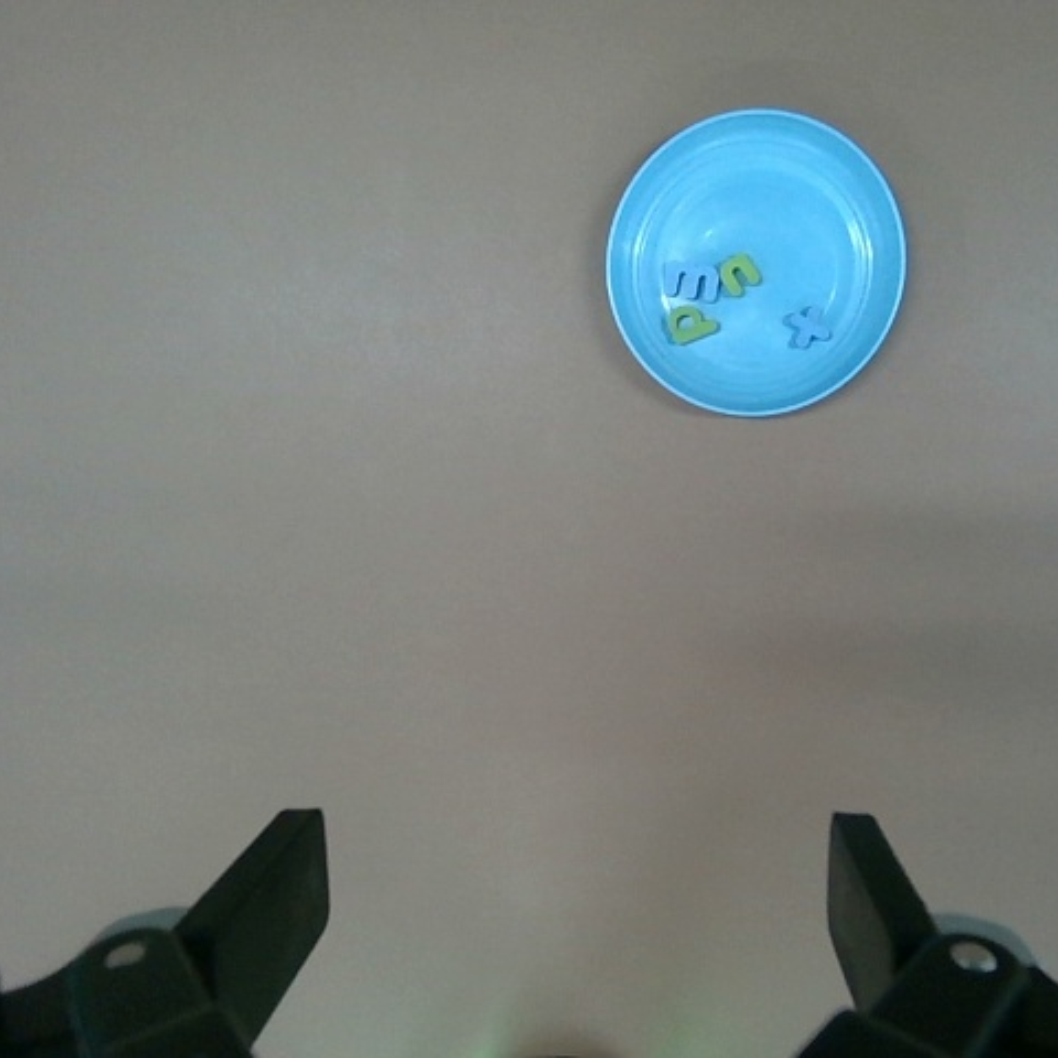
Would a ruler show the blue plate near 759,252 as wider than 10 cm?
yes
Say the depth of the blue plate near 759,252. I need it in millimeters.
589
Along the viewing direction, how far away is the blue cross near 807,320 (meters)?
0.593
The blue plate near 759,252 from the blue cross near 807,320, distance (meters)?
0.058
